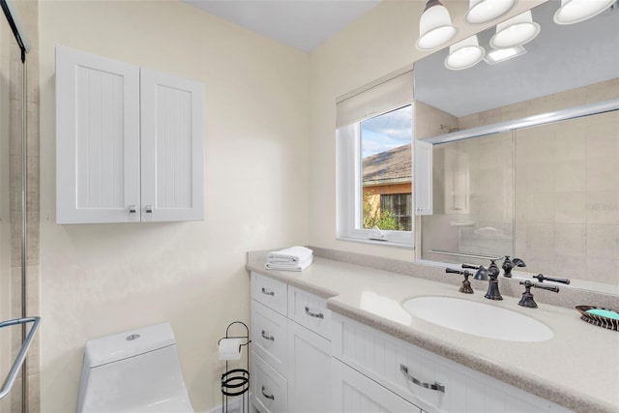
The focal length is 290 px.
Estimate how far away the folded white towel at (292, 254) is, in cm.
176.7
